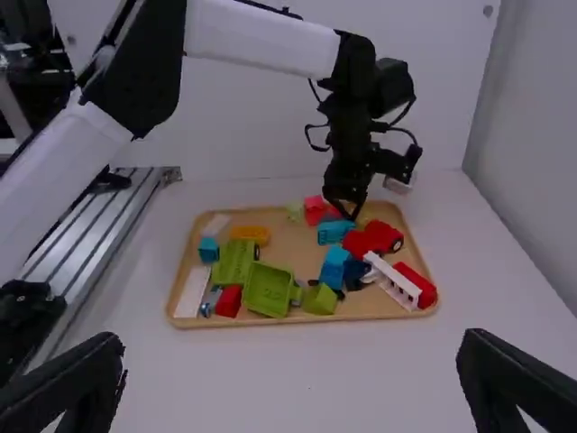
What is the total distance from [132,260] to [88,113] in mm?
350

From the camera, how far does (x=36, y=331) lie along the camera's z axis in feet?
1.40

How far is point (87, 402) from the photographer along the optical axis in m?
0.08

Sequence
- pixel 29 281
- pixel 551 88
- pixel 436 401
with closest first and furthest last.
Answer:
pixel 436 401 → pixel 29 281 → pixel 551 88

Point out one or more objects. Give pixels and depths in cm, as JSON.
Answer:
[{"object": "bright blue block", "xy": [334, 268], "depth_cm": 51.3}]

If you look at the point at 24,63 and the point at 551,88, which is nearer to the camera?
the point at 551,88

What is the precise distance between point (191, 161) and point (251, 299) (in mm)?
418

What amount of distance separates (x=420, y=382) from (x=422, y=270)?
18.1cm

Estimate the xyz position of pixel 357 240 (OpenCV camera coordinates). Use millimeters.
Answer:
(107, 31, 557)

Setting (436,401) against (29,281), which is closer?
(436,401)

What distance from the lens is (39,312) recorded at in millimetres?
444

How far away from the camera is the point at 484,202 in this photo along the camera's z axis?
26.66 inches

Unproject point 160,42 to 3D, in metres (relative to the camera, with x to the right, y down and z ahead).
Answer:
(-0.106, -0.146, 0.288)

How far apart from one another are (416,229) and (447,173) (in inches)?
8.95

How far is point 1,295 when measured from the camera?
45.1cm

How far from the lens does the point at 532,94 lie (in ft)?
1.87

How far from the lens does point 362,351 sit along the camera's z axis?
0.44m

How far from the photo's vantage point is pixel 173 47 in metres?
0.29
